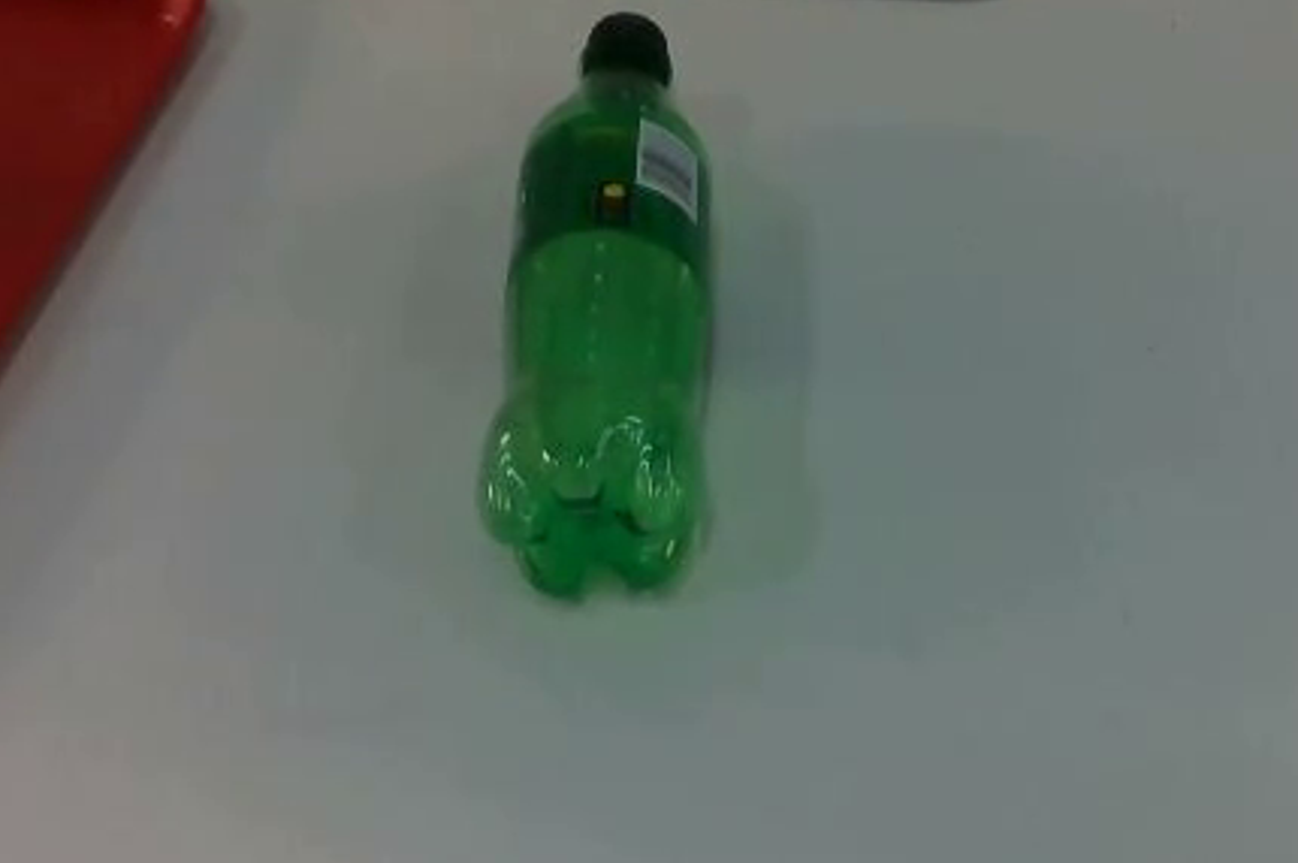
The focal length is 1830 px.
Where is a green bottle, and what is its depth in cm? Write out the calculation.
Location: (590, 469)
Edge pixels: (505, 302), (707, 310)
Size in the image = sqrt((707 - 505)^2 + (310 - 302)^2) = 202 px
Real size: about 5.9 cm
Depth = focal length * real size / size in the image = 1830 * 5.9 / 202 = 53.5 cm
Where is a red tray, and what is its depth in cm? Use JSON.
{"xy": [13, 37], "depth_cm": 71.3}
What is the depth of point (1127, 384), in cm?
57.4
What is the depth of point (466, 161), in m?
0.66
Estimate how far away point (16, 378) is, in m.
0.59
